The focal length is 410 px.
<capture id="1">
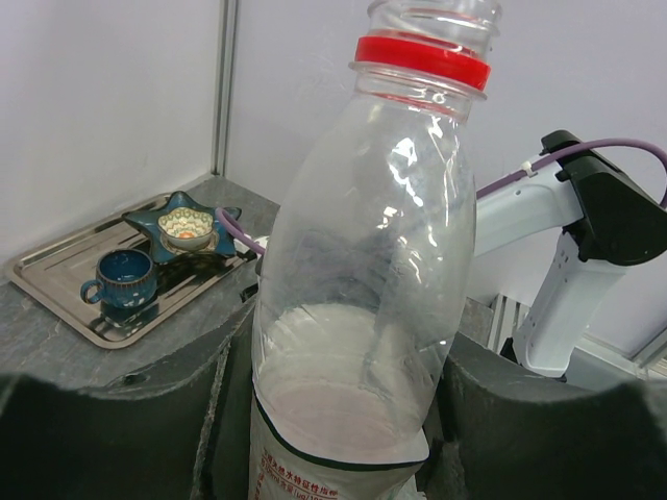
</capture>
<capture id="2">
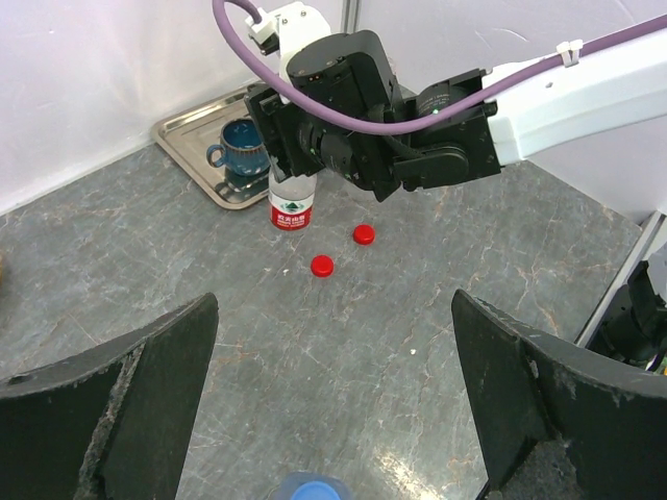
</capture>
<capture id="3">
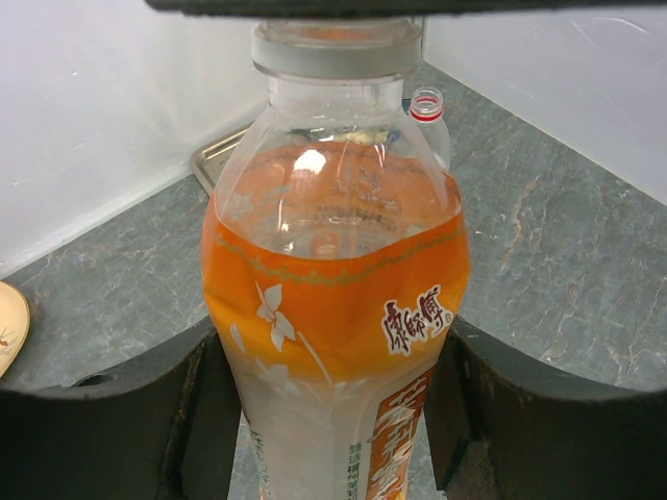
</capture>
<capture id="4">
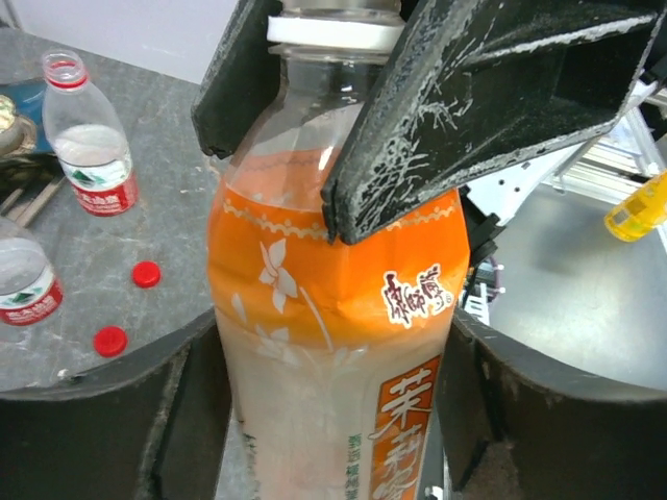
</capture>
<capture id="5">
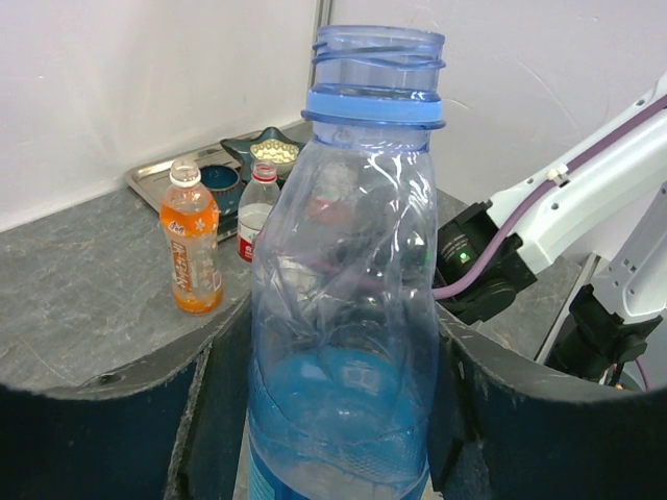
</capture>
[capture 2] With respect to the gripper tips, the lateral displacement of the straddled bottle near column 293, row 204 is 5.9cm to the left.
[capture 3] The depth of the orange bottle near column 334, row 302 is 7.8cm.
